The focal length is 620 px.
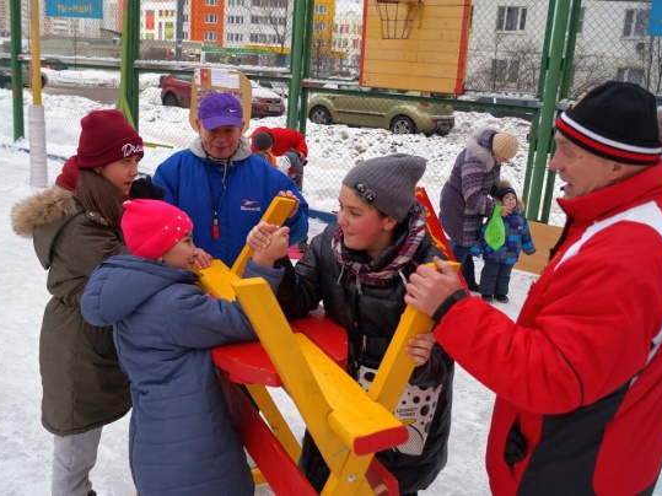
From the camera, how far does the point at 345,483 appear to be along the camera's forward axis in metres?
1.56

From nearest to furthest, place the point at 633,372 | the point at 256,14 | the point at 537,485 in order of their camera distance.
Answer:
1. the point at 633,372
2. the point at 537,485
3. the point at 256,14

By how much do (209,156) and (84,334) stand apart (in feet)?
3.25

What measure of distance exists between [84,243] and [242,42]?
703cm

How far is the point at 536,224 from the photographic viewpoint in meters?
6.37

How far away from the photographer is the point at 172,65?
28.0 ft

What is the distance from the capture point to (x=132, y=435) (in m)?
2.06

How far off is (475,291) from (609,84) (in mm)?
4658

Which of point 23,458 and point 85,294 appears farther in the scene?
point 23,458

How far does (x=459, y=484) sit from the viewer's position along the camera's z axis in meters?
3.01

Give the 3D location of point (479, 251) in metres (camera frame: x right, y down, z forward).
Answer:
(1.33, 0.03, 5.62)

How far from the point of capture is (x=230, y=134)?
2.85 m

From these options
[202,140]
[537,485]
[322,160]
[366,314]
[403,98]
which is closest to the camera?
[537,485]

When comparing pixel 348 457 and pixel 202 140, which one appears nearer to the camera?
pixel 348 457

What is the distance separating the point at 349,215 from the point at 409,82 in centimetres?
534

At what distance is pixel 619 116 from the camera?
4.54ft

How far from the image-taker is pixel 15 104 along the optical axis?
37.8 ft

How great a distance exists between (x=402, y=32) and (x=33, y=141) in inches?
202

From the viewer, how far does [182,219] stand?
78.8 inches

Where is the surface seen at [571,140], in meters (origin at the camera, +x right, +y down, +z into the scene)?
(0.56, -0.25, 1.46)

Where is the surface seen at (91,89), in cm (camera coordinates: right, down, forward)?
(-712, -473, 1818)

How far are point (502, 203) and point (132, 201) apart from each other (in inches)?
165

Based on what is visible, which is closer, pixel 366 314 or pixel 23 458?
pixel 366 314
